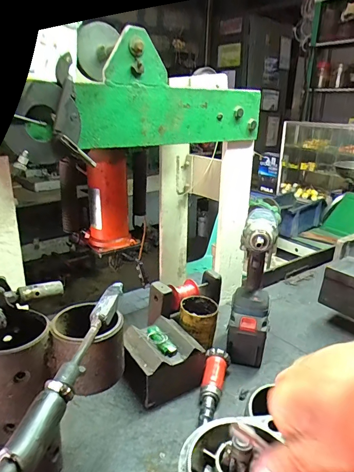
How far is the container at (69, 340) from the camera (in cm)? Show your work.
Edges: (86, 302), (86, 396)
Actual size ≈ 11.9 cm
Apparent size = 396 - 302 = 94 px
Focal length ≈ 360 px
Distance from the camera = focal length · actual size / apparent size = 360 · 11.9 / 94 = 45.6 cm
